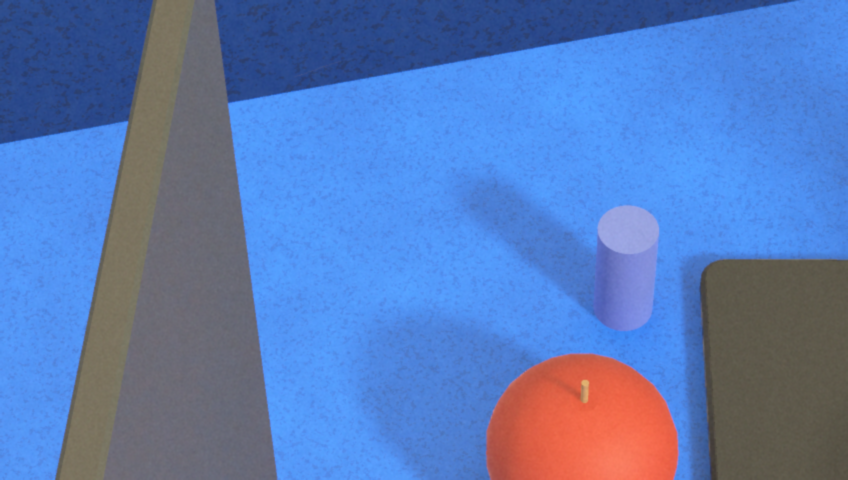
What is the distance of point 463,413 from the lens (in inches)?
35.18

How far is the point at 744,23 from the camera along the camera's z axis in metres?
1.006

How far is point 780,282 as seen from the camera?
0.916 metres

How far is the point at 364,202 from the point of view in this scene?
954mm

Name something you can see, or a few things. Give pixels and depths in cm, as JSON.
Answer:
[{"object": "cylinder", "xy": [625, 267], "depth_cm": 88.3}]

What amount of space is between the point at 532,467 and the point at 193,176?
1.180 feet

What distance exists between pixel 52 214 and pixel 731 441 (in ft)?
0.913

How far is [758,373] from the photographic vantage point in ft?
2.924

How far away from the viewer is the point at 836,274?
3.010 feet

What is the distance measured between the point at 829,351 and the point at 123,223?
0.503 metres

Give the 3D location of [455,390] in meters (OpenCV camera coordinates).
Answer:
(0.012, 0.055, 0.900)

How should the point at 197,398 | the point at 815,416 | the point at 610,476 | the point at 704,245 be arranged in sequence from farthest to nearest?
the point at 704,245 → the point at 815,416 → the point at 610,476 → the point at 197,398

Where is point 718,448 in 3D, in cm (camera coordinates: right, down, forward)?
(10.5, 7.4, 87.2)

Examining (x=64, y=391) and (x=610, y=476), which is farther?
(x=64, y=391)

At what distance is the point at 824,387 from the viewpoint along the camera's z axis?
88.7 cm

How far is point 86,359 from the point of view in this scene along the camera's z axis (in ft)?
1.376

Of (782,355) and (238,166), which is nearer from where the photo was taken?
(782,355)

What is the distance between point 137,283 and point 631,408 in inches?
16.32
